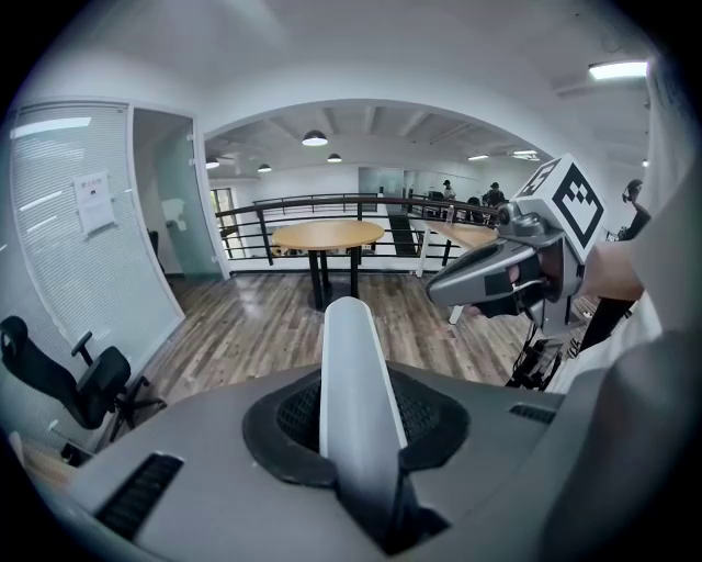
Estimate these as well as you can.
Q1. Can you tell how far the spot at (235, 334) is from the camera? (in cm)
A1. About 132.1 centimeters.

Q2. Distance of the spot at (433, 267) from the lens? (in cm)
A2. About 228.3 centimeters.

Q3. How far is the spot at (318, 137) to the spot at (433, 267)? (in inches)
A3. About 126.8 inches.

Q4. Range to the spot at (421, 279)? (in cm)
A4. About 214.5 centimeters.

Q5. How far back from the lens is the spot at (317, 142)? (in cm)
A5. About 279.3 centimeters.

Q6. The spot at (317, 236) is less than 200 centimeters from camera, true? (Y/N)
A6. Y.

